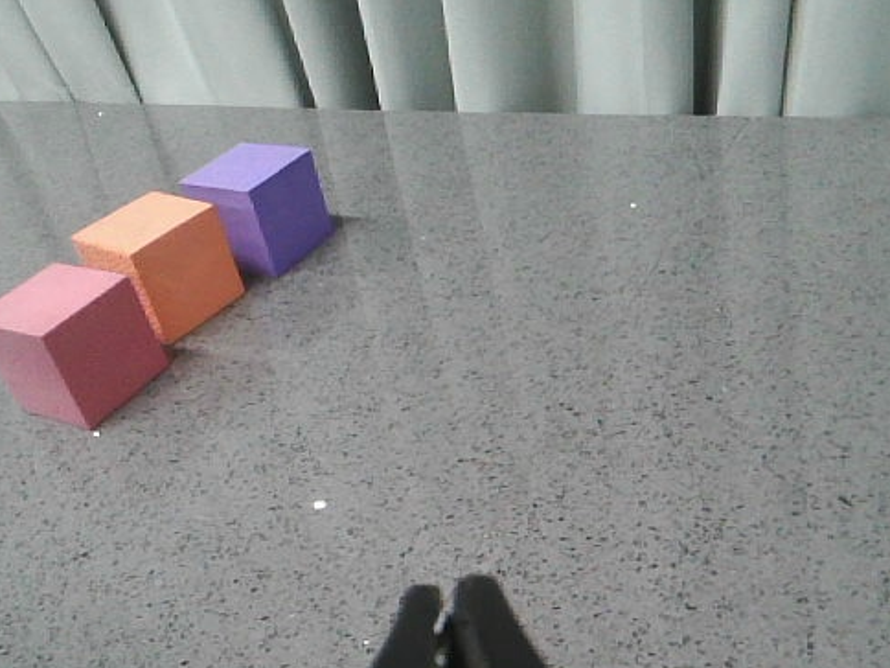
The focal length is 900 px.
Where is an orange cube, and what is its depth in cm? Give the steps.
Position in the image: (166, 240)
Edges: (129, 204), (205, 319)
Size in the image = sqrt((205 - 129)^2 + (319 - 204)^2) = 138 px
Real size: about 8.1 cm
Depth = focal length * real size / size in the image = 900 * 8.1 / 138 = 52.8 cm
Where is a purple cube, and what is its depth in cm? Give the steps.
Position in the image: (263, 192)
Edges: (230, 150), (308, 253)
Size in the image = sqrt((308 - 230)^2 + (253 - 150)^2) = 129 px
Real size: about 8.1 cm
Depth = focal length * real size / size in the image = 900 * 8.1 / 129 = 56.5 cm
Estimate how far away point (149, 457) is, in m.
0.444
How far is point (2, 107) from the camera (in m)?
0.984
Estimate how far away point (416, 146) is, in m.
0.697
